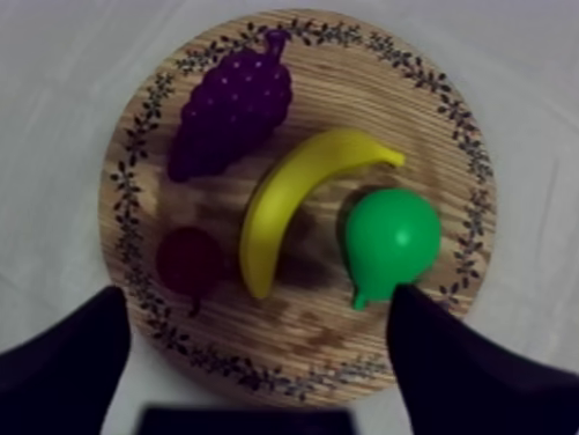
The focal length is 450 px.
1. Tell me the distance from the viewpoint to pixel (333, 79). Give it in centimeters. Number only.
33.6
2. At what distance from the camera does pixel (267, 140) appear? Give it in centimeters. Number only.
33.4
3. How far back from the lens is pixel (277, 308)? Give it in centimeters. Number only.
32.8
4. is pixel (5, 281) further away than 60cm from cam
No.
